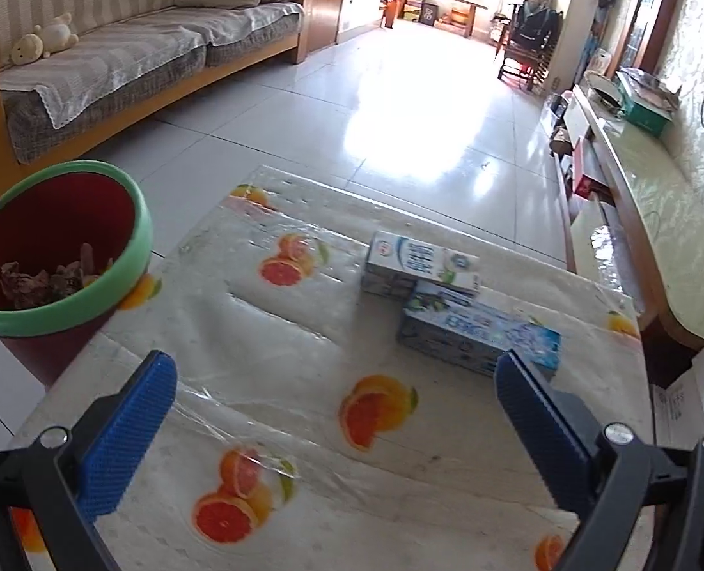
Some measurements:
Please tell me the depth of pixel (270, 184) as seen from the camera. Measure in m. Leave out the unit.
0.462
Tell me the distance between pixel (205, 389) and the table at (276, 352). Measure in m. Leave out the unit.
0.066
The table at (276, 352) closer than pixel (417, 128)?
Yes
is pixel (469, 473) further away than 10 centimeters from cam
Yes
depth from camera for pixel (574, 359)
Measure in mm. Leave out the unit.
354
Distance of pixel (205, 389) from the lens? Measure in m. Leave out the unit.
0.279
